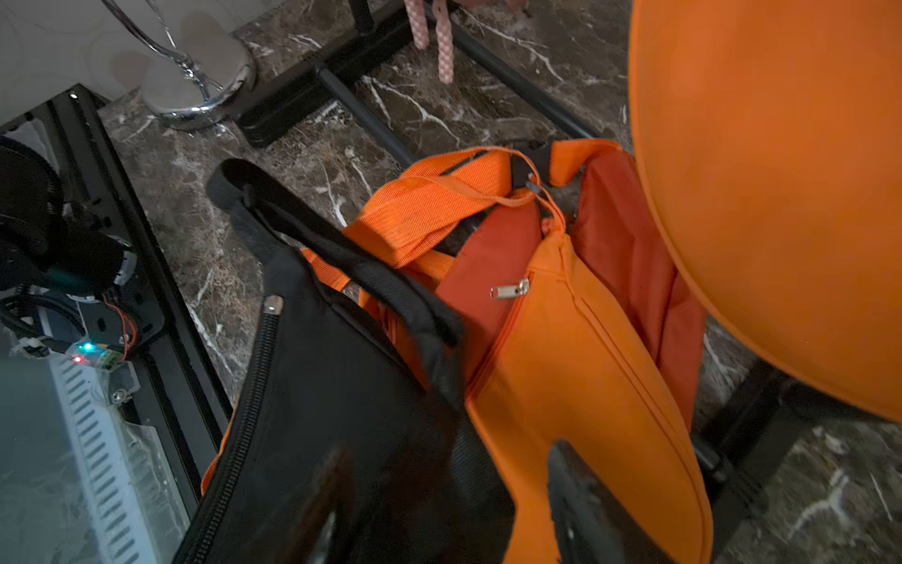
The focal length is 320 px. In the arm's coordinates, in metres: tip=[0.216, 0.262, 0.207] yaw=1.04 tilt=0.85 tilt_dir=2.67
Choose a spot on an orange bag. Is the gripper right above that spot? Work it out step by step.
Orange bag: at (565, 379)
Going straight down, the gripper lands at: (464, 433)
Error right in the picture: about 0.070 m
Error up in the picture: about 0.034 m
Picture right, in the arm's axes = (cos(yaw), sin(yaw)) = (cos(1.04), sin(1.04)) = (0.506, 0.862)
Picture up, in the arm's axes = (-sin(yaw), cos(yaw)) = (-0.862, 0.506)
Move = error right * picture right + error up * picture up = 0.070 * (0.506, 0.862) + 0.034 * (-0.862, 0.506) = (0.006, 0.078) m
Target = tip + move = (0.216, 0.262) + (0.006, 0.078) = (0.222, 0.340) m
Distance to move = sqrt(0.006^2 + 0.078^2) = 0.078 m
Lined up (within 0.02 m)? 0.078 >= 0.02, so no
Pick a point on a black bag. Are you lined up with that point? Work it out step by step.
Black bag: at (330, 471)
Going straight down, the gripper lands at: (464, 433)
Error right in the picture: about -0.030 m
Error up in the picture: about -0.001 m
Picture right, in the arm's axes = (cos(yaw), sin(yaw)) = (cos(1.04), sin(1.04)) = (0.506, 0.862)
Picture up, in the arm's axes = (-sin(yaw), cos(yaw)) = (-0.862, 0.506)
Move = error right * picture right + error up * picture up = -0.030 * (0.506, 0.862) + (-0.001) * (-0.862, 0.506) = (-0.014, -0.026) m
Target = tip + move = (0.216, 0.262) + (-0.014, -0.026) = (0.202, 0.236) m
Distance to move = sqrt((-0.014)^2 + (-0.026)^2) = 0.030 m
Lined up (within 0.02 m)? 0.030 >= 0.02, so no
